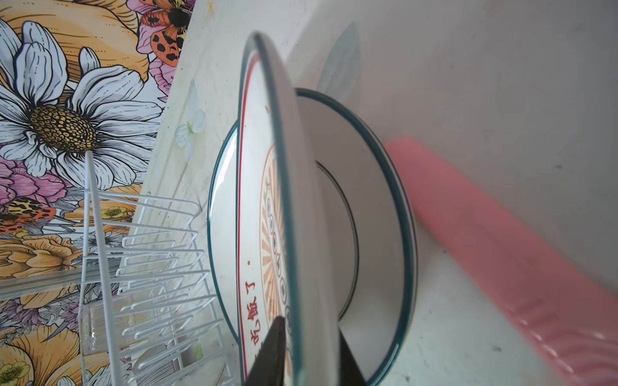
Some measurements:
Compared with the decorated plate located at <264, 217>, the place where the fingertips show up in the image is lower.
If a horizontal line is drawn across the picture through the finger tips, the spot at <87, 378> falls below it.
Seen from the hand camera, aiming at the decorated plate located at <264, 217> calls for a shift up.
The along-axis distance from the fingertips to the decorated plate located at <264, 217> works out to 0.069 m.
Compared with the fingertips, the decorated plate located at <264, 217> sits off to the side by 0.025 m to the left.
